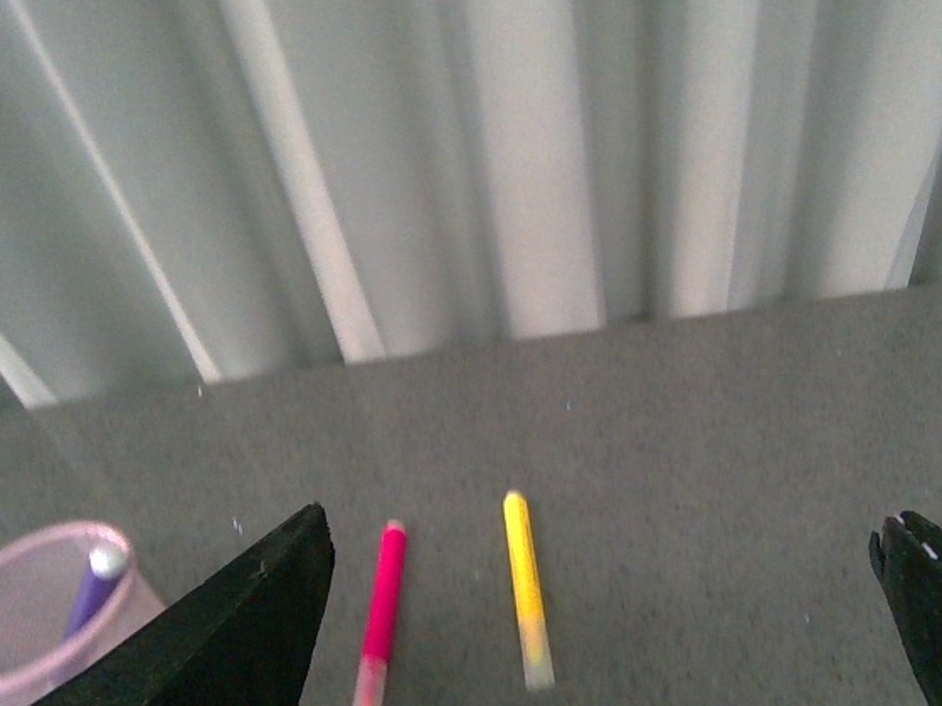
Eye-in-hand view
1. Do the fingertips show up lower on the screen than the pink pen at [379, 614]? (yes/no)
No.
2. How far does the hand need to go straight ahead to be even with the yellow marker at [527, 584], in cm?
Roughly 20.9 centimetres.
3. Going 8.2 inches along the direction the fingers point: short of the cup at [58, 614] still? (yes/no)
No.
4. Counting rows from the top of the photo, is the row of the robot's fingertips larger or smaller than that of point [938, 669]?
Smaller.
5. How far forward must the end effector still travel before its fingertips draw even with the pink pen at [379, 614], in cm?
Roughly 19.7 centimetres.
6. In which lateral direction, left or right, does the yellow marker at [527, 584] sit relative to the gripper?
Left.
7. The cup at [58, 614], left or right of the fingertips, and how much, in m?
Left by 0.261 metres.
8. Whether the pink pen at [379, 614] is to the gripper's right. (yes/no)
No.
